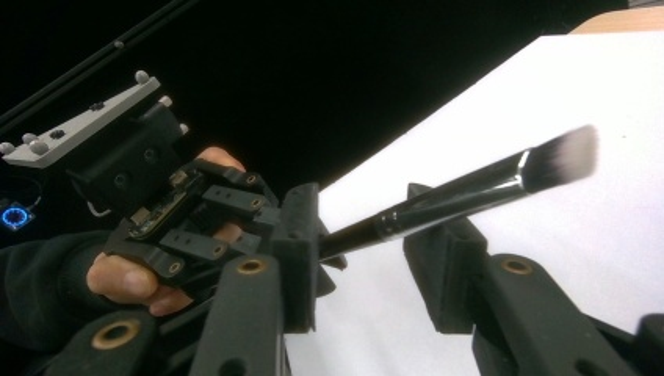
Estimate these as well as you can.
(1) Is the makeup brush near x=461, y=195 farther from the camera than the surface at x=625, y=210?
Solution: No
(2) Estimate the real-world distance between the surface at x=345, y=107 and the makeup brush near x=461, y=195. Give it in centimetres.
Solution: Approximately 106.3 cm.
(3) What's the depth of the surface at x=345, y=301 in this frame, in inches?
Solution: 11.9 in or so.
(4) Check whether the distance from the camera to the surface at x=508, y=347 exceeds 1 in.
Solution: Yes
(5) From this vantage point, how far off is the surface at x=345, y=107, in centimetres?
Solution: I'd say 109.6 cm.
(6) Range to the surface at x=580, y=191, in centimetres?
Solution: Depth: 26.3 cm.
